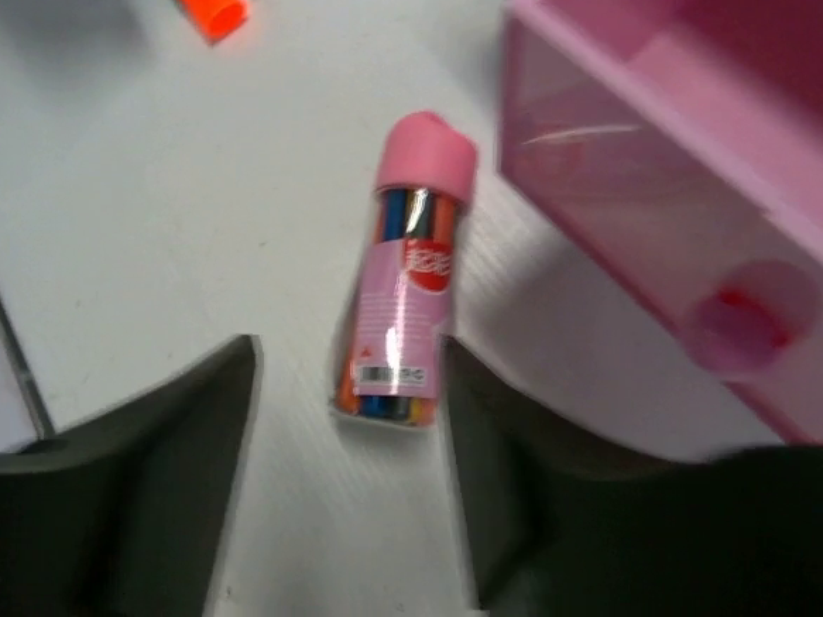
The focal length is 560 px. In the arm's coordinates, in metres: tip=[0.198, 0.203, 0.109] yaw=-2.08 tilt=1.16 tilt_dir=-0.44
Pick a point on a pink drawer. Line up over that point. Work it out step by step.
Pink drawer: pixel (654, 123)
Where the gripper would land: (377, 370)
Gap right in the image: about 0.064 m
Gap up in the image: about 0.029 m
Image right, in the arm's axes = (cos(yaw), sin(yaw)) = (cos(-2.08), sin(-2.08)) = (-0.487, -0.873)
Image up, in the arm's axes = (-sin(yaw), cos(yaw)) = (0.873, -0.487)
Move = gap right * image right + gap up * image up = 0.064 * (-0.487, -0.873) + 0.029 * (0.873, -0.487) = (-0.006, -0.070) m
New position = tip + move = (0.198, 0.203) + (-0.006, -0.070) = (0.192, 0.133) m
Length of the move = sqrt((-0.006)^2 + (-0.070)^2) = 0.070 m
Lined up already (within 0.02 m)? 0.070 >= 0.02, so no
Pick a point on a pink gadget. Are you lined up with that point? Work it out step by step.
Pink gadget: pixel (407, 307)
Where the gripper would land: (377, 370)
Gap right in the image: about 0.010 m
Gap up in the image: about 0.023 m
Image right, in the arm's axes = (cos(yaw), sin(yaw)) = (cos(-2.08), sin(-2.08)) = (-0.487, -0.873)
Image up, in the arm's axes = (-sin(yaw), cos(yaw)) = (0.873, -0.487)
Move = gap right * image right + gap up * image up = 0.010 * (-0.487, -0.873) + 0.023 * (0.873, -0.487) = (0.015, -0.020) m
New position = tip + move = (0.198, 0.203) + (0.015, -0.020) = (0.213, 0.183) m
Length of the move = sqrt(0.015^2 + (-0.020)^2) = 0.025 m
Lined up (within 0.02 m)? 0.025 >= 0.02, so no
